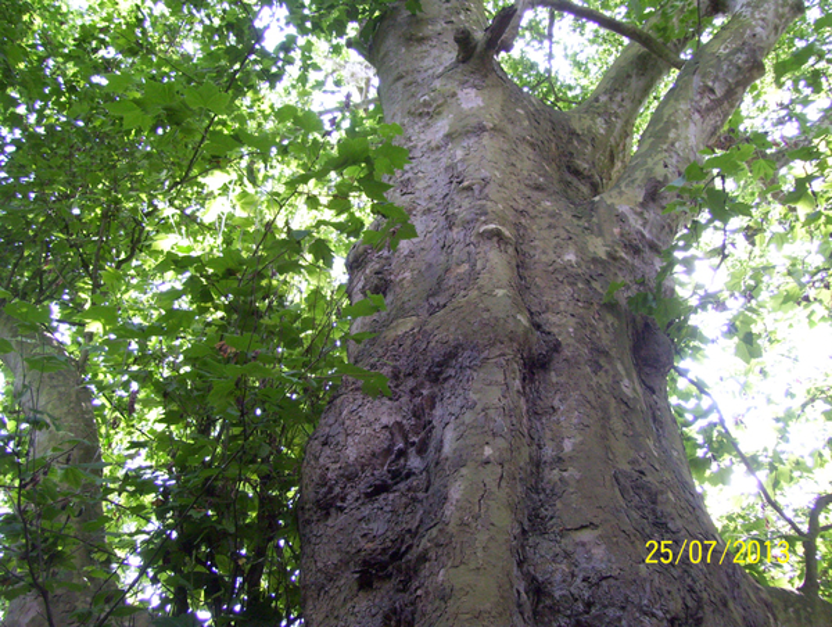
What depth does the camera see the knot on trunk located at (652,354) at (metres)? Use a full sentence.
The knot on trunk located at (652,354) sits 2.63m from the camera.

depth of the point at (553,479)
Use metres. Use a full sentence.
The distance from the camera to the point at (553,479) comes out to 1.99m.

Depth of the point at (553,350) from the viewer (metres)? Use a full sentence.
Looking through the camera, the point at (553,350) is about 2.29m away.

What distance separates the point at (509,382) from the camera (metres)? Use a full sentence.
The depth of the point at (509,382) is 2.12m.

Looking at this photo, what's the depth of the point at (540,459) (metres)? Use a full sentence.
In camera coordinates, the point at (540,459) has a depth of 2.05m.

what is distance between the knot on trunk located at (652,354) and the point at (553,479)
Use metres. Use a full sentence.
Going straight from the knot on trunk located at (652,354) to the point at (553,479) covers 0.91m.

